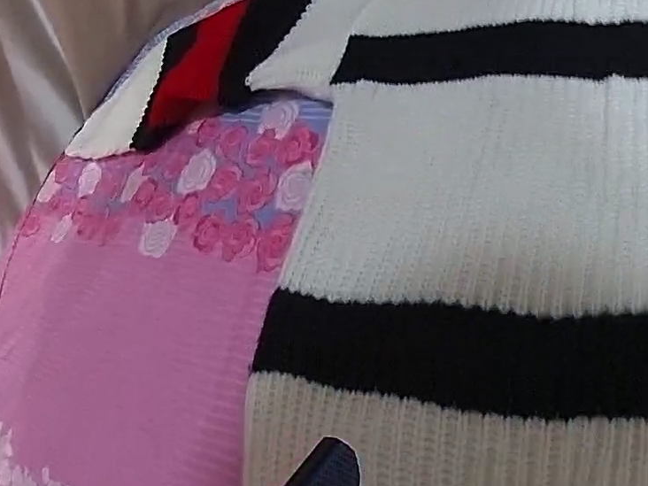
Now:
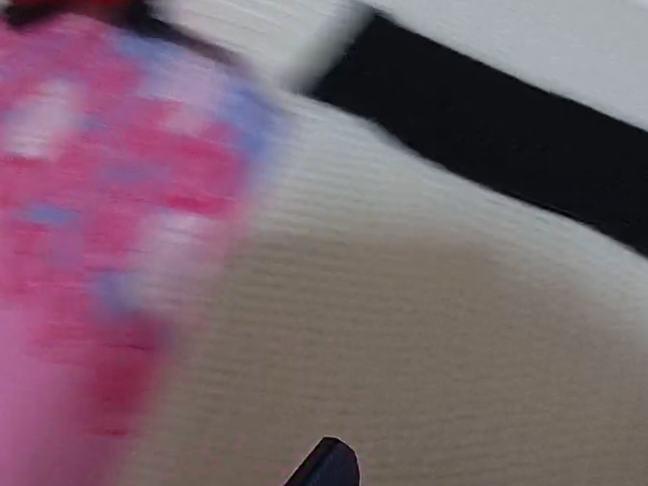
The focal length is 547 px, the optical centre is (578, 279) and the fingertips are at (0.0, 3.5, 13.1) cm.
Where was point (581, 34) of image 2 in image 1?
out of view
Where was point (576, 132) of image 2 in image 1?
[494, 38]
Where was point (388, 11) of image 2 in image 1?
[363, 34]
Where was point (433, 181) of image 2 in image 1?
[422, 92]
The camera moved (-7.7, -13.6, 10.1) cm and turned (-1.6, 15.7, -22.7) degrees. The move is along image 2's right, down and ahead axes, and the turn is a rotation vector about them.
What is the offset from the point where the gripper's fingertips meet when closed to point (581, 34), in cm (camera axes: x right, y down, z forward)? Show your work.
Match in image 1: out of view, so can't triangulate
Depth by eye ~ 21.6 cm
Right of the camera ~ 0.1 cm
Down from the camera ~ -10.4 cm
From the fingertips = (right, down, depth) - fingertips = (0.1, -10.4, 21.6) - (0.0, 3.5, 13.1) = (0.1, -13.9, 8.5) cm
Between the fingers? no
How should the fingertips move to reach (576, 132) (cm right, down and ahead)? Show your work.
Match in image 1: (494, 38)
Lens distortion: too large to triangulate
Depth by eye ~ 19.6 cm
Right of the camera = (x - centre x) * depth / focal length = (576 - 578) * 19.6 / 547 = -0.1 cm
Down from the camera = (y - centre y) * depth / focal length = (132 - 279) * 19.6 / 547 = -5.3 cm
From the fingertips = (right, down, depth) - fingertips = (-0.1, -5.3, 19.6) - (0.0, 3.5, 13.1) = (-0.1, -8.8, 6.5) cm
Between the fingers? no
